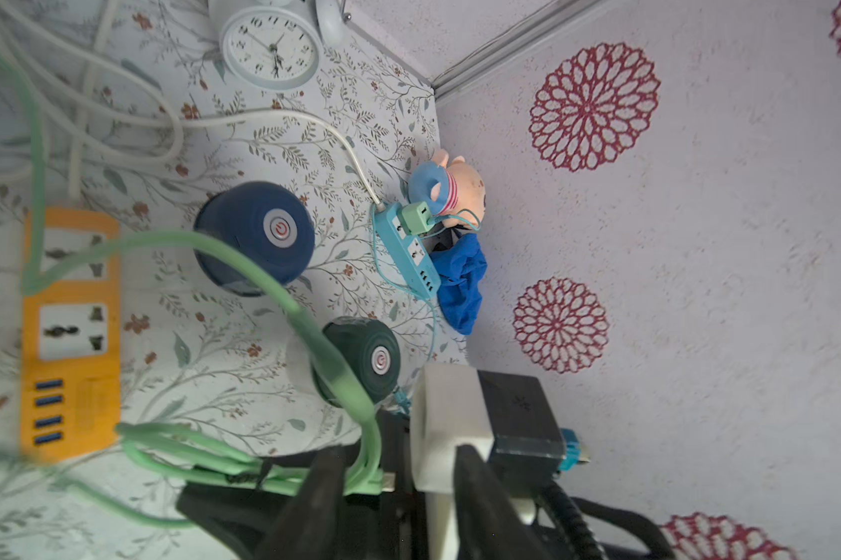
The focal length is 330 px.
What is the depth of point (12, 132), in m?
0.24
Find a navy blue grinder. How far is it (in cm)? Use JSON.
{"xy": [254, 235], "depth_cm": 24.9}
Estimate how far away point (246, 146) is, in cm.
37.5
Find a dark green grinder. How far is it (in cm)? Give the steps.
Position in the image: (360, 359)
Endpoints: (346, 317), (396, 385)
Apparent span = √((396 − 346)² + (385 − 317)²) = 84 px
Physical span ≈ 8.2 cm
Depth = focal length × physical span ÷ apparent span = 330 × 8.2 ÷ 84 = 32.2 cm
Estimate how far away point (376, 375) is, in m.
0.32
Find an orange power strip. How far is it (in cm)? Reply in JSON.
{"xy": [72, 333], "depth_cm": 22.7}
